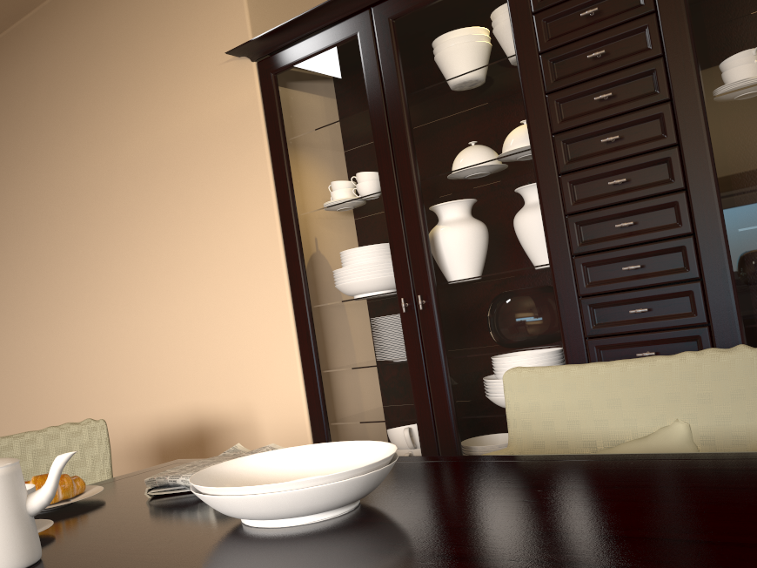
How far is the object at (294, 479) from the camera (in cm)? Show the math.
Opposite edges: (191, 488), (398, 458)
Actual size ≈ 28.3 cm
Apparent size = sqrt((398 - 191)^2 + (488 - 458)^2) = 209 px
Focal length ≈ 770 px
Depth = focal length * actual size / apparent size = 770 * 28.3 / 209 = 104.3 cm
